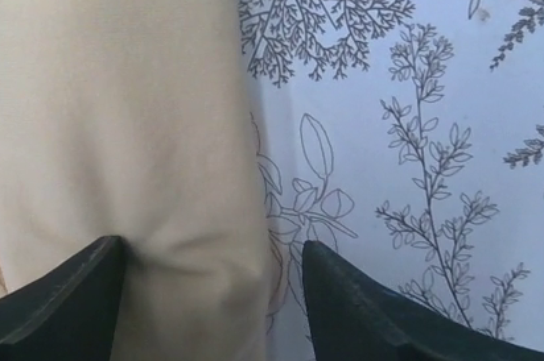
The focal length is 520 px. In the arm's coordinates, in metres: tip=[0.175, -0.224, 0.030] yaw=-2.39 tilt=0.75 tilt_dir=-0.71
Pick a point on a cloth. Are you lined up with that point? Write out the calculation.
Cloth: pixel (83, 116)
Where the gripper would land if it went straight down: (210, 250)
Gap right in the image ≈ -0.035 m
Gap up in the image ≈ 0.038 m
Image right, in the arm's axes = (cos(yaw), sin(yaw)) = (cos(-2.39), sin(-2.39)) = (-0.731, -0.683)
Image up, in the arm's axes = (-sin(yaw), cos(yaw)) = (0.683, -0.731)
Move = gap right × image right + gap up × image up = -0.035 × (-0.731, -0.683) + 0.038 × (0.683, -0.731) = (0.052, -0.004) m
Target = tip + move = (0.175, -0.224) + (0.052, -0.004) = (0.227, -0.228) m
Distance to move = √(0.052² + (-0.004)²) = 0.052 m
Lined up (within 0.02 m)? 0.052 ≥ 0.02, so no
